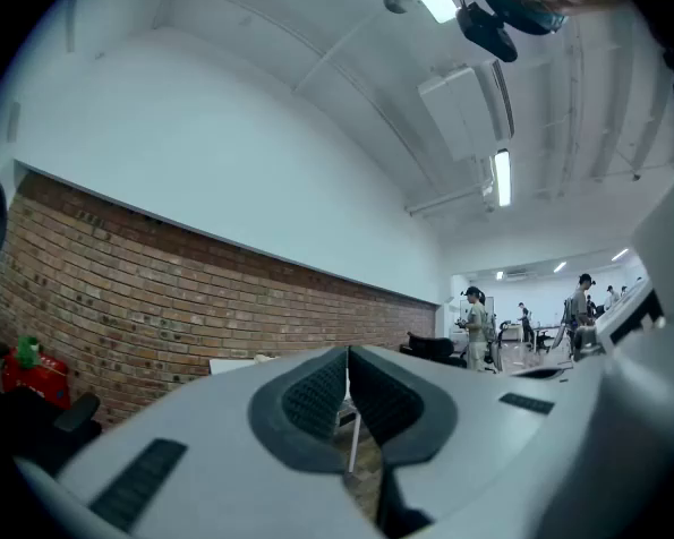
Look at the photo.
> What is the depth value of the spot at [458, 306] (meters)? Answer in JSON.
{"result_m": 4.25}
> What depth would a depth sensor at the camera report for the spot at [331, 128] (meters)? Answer in JSON.
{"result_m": 1.51}
> is the camera less than 1m away from the spot at [323, 311]
Answer in JSON.
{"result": false}
> Depth estimate for the spot at [287, 308], please. I need it in meters. Answer in JSON.
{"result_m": 1.17}
> How far off is the spot at [458, 306] from the spot at [323, 311] (meters)? Answer in JSON.
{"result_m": 4.65}
